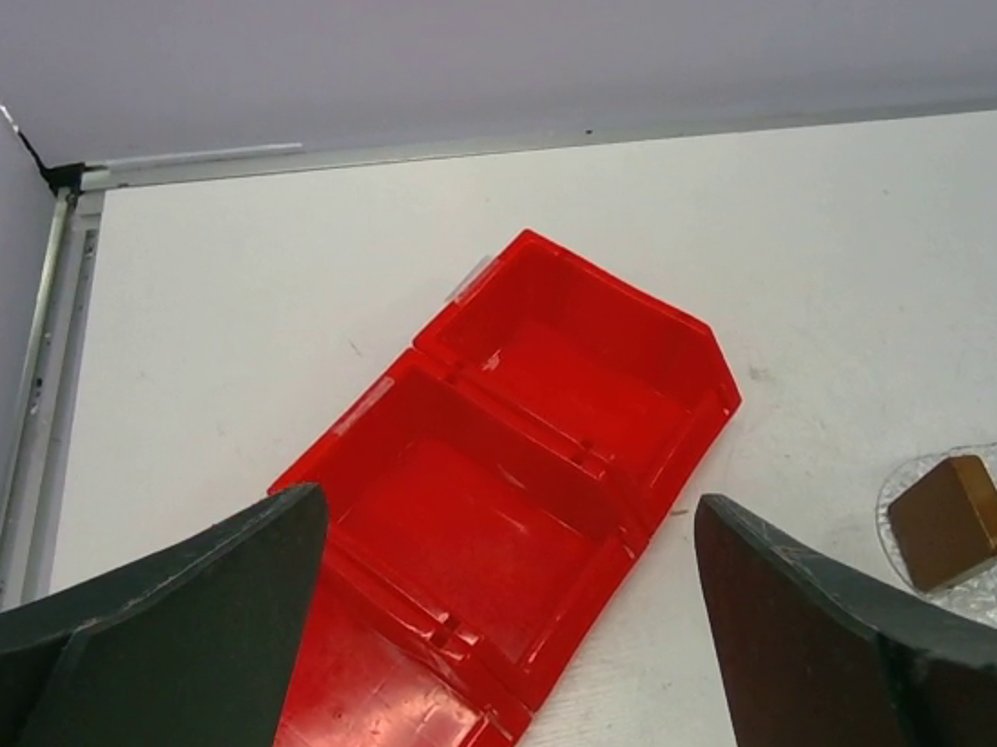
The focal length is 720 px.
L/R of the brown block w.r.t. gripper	right
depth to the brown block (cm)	40.1
